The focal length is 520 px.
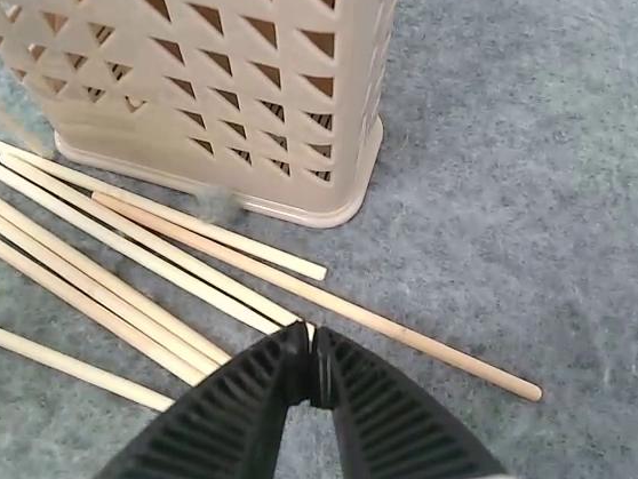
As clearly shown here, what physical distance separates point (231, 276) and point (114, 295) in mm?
43

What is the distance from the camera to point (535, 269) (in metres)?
0.207

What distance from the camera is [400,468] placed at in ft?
0.271

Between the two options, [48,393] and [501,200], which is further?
[501,200]

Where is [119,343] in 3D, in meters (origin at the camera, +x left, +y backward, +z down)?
(0.073, -0.192, 0.038)

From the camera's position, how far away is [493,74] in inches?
10.07

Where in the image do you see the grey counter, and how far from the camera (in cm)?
[541,196], 22.3 cm

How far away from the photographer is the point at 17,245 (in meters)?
0.205

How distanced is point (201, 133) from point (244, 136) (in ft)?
0.053

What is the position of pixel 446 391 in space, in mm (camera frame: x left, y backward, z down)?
(-46, -186, 55)

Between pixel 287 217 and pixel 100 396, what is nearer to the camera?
pixel 100 396

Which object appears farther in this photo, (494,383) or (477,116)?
(477,116)

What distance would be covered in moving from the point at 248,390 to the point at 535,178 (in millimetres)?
175

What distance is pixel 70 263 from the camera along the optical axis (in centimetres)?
20.1

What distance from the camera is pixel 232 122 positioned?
0.176 m

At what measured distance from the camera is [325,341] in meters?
0.124

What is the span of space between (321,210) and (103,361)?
9.9cm

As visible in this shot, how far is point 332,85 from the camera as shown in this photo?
0.491ft
